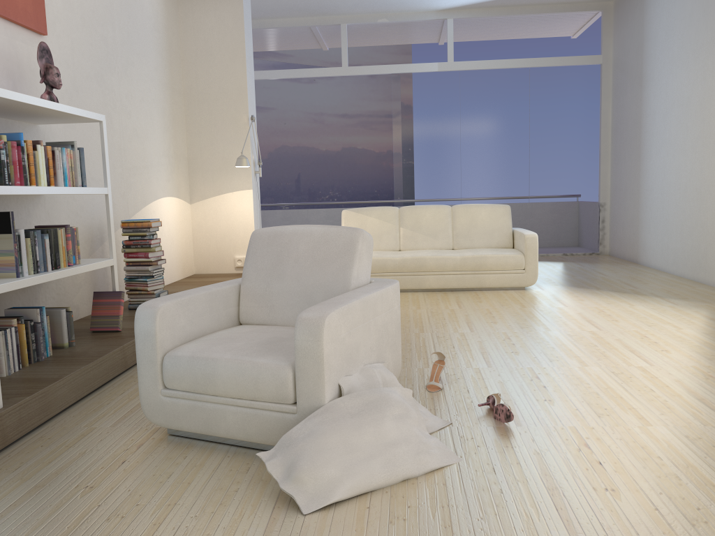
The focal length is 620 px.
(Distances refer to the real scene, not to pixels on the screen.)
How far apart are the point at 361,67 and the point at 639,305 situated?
18.2 ft

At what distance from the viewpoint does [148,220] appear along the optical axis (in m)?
4.71

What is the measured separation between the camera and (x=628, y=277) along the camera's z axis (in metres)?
6.83

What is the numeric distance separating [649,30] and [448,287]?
4.21 metres

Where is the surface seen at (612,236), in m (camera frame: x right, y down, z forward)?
(3.68, -0.45, 8.93)

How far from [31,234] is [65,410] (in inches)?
37.9

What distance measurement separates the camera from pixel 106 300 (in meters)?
4.05

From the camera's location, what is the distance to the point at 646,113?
24.9ft

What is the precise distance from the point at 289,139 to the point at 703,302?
10531mm

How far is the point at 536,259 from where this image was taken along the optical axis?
20.1 feet

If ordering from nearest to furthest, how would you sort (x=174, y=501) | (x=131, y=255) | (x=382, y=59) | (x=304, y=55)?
1. (x=174, y=501)
2. (x=131, y=255)
3. (x=304, y=55)
4. (x=382, y=59)

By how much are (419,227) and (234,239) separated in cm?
206

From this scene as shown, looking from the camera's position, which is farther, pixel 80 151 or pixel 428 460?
pixel 80 151

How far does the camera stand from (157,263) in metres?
4.77

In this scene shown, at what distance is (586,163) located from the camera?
29.6 ft

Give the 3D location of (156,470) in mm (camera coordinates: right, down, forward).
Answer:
(-754, 757, 2319)

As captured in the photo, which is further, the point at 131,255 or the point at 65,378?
the point at 131,255

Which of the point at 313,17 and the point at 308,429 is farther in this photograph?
the point at 313,17

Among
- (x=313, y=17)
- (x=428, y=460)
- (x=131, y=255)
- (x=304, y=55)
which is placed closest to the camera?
(x=428, y=460)

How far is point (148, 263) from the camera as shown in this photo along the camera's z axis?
477 cm

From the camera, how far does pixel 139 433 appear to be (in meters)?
2.68

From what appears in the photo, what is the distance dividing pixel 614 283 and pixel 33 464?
569 centimetres

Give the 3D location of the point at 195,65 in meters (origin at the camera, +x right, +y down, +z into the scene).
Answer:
(-1.75, -2.19, 6.70)
